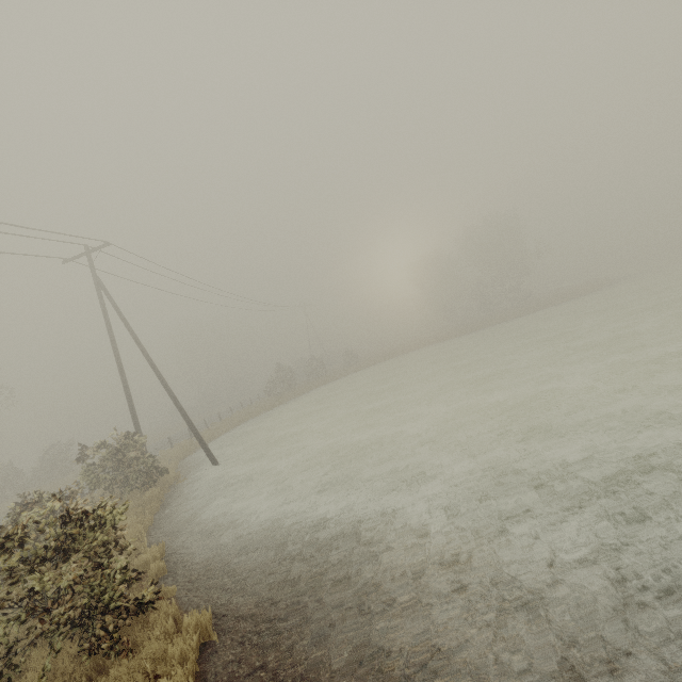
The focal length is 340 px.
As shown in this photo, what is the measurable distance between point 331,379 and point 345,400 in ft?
53.7

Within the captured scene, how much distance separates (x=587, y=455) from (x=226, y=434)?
24.1 metres

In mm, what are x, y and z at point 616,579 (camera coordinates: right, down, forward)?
(3137, 2712, 3883)

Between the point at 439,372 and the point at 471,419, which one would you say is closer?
the point at 471,419

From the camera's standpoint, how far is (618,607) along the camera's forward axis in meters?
3.55

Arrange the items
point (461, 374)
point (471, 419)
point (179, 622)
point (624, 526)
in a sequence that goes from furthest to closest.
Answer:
point (461, 374) → point (471, 419) → point (179, 622) → point (624, 526)

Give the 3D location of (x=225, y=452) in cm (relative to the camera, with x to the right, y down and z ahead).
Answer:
(-650, 626, 1917)

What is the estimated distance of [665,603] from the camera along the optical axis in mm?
3453

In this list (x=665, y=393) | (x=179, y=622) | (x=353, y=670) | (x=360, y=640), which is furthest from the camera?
(x=665, y=393)

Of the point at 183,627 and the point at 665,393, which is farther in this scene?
the point at 665,393

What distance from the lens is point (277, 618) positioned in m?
4.93

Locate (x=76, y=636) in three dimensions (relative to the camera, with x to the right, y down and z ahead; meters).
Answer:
(-4.13, 4.61, 5.31)

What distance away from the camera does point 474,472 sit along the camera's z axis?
24.6 ft

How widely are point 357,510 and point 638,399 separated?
301 inches

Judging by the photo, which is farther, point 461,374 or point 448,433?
point 461,374

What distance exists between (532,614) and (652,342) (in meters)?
14.1

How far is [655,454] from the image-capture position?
6055 mm

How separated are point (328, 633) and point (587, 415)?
7.97m

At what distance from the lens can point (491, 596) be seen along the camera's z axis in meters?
4.17
